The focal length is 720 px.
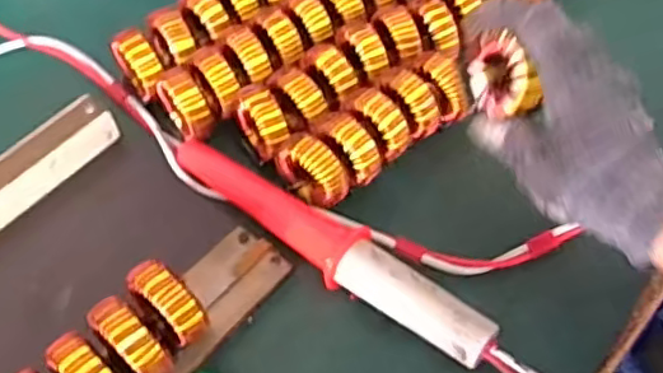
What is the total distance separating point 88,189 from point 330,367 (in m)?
0.207

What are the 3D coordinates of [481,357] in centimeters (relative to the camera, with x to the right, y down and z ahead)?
(8.4, 9.6, 40.1)

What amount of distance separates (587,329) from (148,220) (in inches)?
11.35

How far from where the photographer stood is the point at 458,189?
50.0 centimetres

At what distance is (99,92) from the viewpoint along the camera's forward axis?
0.557 meters

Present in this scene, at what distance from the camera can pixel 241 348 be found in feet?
1.424

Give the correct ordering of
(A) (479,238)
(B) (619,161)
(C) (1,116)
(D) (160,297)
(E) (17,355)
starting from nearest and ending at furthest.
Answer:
(B) (619,161), (D) (160,297), (E) (17,355), (A) (479,238), (C) (1,116)

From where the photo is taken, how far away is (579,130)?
349 millimetres

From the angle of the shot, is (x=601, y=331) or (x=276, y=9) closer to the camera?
(x=601, y=331)

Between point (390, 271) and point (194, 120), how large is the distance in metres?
0.179

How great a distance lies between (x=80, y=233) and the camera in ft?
1.547

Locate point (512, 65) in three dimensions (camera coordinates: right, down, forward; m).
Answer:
(0.095, -0.064, 0.381)

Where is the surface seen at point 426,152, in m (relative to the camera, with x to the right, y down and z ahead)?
(0.066, -0.024, 0.502)

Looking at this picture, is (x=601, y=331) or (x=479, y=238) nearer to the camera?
(x=601, y=331)

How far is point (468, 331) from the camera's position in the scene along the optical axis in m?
0.401

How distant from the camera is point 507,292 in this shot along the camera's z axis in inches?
17.96

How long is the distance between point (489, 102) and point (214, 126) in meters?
0.205

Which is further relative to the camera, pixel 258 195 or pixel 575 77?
pixel 258 195

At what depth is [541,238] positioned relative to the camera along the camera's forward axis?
45.9 centimetres

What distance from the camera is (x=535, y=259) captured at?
45.9cm

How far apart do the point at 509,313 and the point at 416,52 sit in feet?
0.649

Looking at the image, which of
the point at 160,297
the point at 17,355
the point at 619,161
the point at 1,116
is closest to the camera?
the point at 619,161

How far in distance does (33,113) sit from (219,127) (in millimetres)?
144
